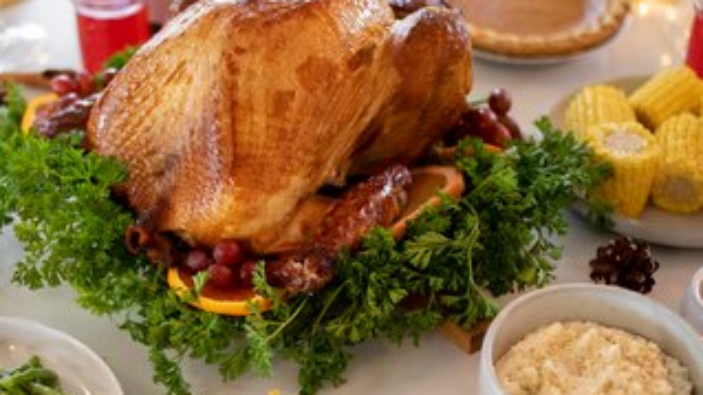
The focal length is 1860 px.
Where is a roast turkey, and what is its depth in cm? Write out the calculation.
Position in the image: (278, 109)
Edge pixels: (102, 153), (468, 43)
Apparent span = √((468 − 102)² + (153 − 43)²) = 382 px
Actual span ≈ 27.4 cm
Depth = focal length × actual span / apparent span = 1860 × 27.4 / 382 = 133.4 cm
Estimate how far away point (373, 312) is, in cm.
130.0
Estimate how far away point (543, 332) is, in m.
1.267
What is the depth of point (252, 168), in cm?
131.2
